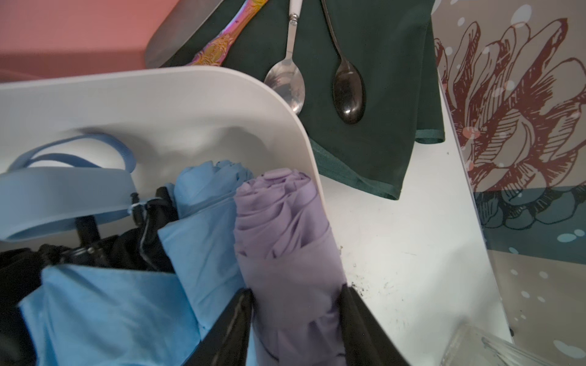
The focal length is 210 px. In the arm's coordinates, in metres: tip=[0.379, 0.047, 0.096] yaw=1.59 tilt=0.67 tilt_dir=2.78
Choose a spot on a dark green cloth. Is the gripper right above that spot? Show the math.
Dark green cloth: at (383, 31)
Going straight down, the gripper lands at: (295, 298)
Gap right in the image ≈ 0.114 m
Gap up in the image ≈ 0.215 m
Image right, in the arm's axes = (cos(yaw), sin(yaw)) = (cos(1.59), sin(1.59)) = (-0.019, 1.000)
Image up, in the arm's axes = (-sin(yaw), cos(yaw)) = (-1.000, -0.019)
Move = gap right × image right + gap up × image up = 0.114 × (-0.019, 1.000) + 0.215 × (-1.000, -0.019) = (-0.217, 0.110) m
Target = tip + move = (0.379, 0.047) + (-0.217, 0.110) = (0.162, 0.157) m
Distance to move = √((-0.217)² + 0.110²) = 0.243 m
Lined up (within 0.02 m)? 0.243 ≥ 0.02, so no
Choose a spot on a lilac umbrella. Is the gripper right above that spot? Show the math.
Lilac umbrella: at (287, 256)
Going straight down, the gripper lands at: (295, 298)
Gap right in the image ≈ -0.007 m
Gap up in the image ≈ 0.020 m
Image right, in the arm's axes = (cos(yaw), sin(yaw)) = (cos(1.59), sin(1.59)) = (-0.019, 1.000)
Image up, in the arm's axes = (-sin(yaw), cos(yaw)) = (-1.000, -0.019)
Move = gap right × image right + gap up × image up = -0.007 × (-0.019, 1.000) + 0.020 × (-1.000, -0.019) = (-0.020, -0.007) m
Target = tip + move = (0.379, 0.047) + (-0.020, -0.007) = (0.359, 0.040) m
Distance to move = √((-0.020)² + (-0.007)²) = 0.021 m
Lined up (within 0.02 m)? 0.021 ≥ 0.02, so no
